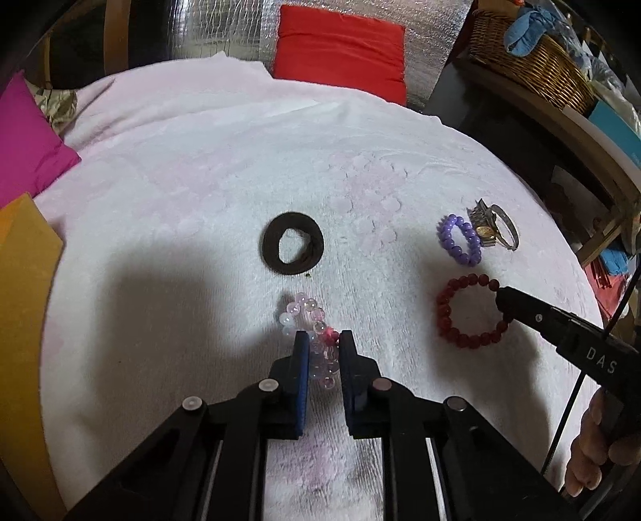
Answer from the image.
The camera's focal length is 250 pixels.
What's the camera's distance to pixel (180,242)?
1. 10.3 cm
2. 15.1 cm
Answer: 2. 15.1 cm
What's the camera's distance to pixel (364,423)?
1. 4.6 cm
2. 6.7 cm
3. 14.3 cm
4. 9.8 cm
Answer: 2. 6.7 cm
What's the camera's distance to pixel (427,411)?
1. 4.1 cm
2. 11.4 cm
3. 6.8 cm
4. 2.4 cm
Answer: 3. 6.8 cm
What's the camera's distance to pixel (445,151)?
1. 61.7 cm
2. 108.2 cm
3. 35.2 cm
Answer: 3. 35.2 cm
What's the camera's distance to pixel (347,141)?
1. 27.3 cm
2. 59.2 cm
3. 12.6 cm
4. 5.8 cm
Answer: 1. 27.3 cm
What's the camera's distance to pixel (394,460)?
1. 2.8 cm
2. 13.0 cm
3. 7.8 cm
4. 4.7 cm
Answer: 4. 4.7 cm
